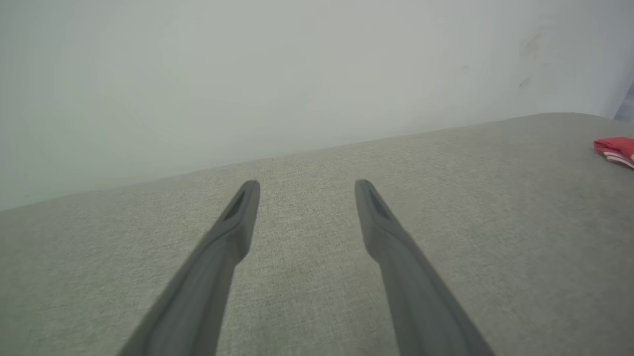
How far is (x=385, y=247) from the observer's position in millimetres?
76

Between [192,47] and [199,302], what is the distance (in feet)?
1.423

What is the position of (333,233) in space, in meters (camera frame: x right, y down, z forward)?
(0.014, 0.053, 0.202)

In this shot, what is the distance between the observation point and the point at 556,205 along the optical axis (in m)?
0.213

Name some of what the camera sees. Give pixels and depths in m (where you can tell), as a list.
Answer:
- red scrap (617, 149)
- pale wall (296, 74): 0.448 m

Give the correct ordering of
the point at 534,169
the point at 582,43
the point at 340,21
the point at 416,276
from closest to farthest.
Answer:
1. the point at 416,276
2. the point at 534,169
3. the point at 340,21
4. the point at 582,43

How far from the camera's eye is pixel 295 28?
414 millimetres

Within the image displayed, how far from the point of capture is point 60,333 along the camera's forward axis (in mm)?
140

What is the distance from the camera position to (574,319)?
0.130 meters

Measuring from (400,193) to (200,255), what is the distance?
8.30 inches

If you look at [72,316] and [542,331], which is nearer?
[542,331]

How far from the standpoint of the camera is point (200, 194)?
0.903ft

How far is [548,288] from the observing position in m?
0.148

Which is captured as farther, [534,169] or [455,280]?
[534,169]

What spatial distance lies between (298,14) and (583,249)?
18.18 inches

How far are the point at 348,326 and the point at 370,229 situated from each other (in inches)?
3.49

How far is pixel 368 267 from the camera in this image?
0.560 ft

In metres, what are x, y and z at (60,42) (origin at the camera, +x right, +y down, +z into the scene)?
(-0.382, -0.189, 0.334)
